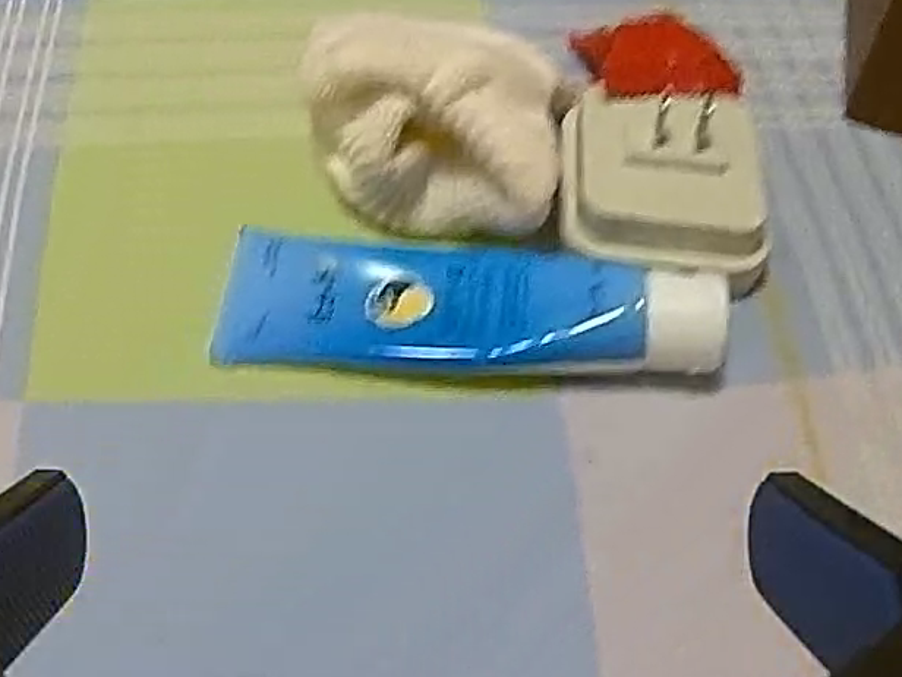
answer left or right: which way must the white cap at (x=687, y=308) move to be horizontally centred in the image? left
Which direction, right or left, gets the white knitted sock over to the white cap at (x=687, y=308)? right
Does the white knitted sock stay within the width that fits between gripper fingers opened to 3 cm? no
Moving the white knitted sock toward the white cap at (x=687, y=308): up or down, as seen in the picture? down
